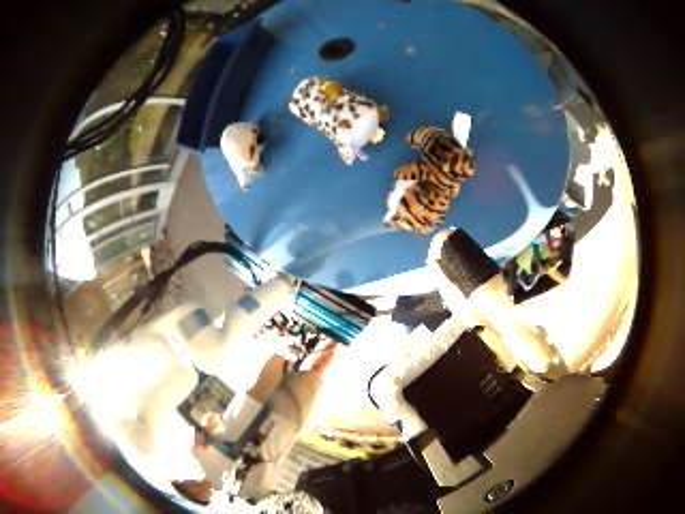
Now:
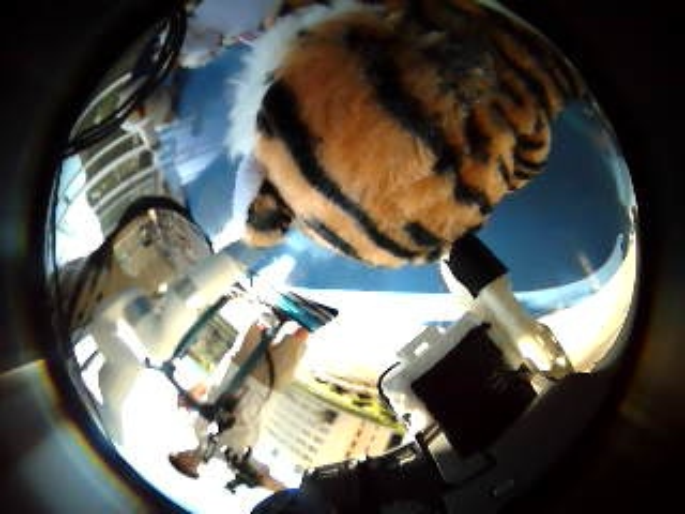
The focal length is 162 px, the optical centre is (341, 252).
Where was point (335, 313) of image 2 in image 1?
[372, 315]
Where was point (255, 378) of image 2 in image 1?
[278, 413]
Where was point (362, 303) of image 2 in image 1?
[402, 282]
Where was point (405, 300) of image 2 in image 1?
[424, 272]
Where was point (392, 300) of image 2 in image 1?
[417, 274]
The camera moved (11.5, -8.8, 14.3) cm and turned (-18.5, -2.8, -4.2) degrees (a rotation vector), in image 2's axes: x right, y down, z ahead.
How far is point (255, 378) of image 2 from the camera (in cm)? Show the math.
In image 1: (278, 413)
Lens distortion: too large to triangulate
Depth by eye ≈ 64.3 cm
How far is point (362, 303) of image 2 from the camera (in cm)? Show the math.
In image 1: (402, 282)
Lens distortion: small
Without the rotation = (402, 282) rotated by (18.5, 2.8, 4.2) degrees = (410, 234)
Shift in y = 234 - 303 = -69 px
Pixels from centre = 234 - 252 = -18 px
Depth = (focal length × move down - pixels from centre × move ahead) / shift = (162 × (-8.8) - (-18) × 14.3) / (-69) = (-1425.6 - (-257.4)) / (-69) = -1168.2 / (-69) = 16.9 cm
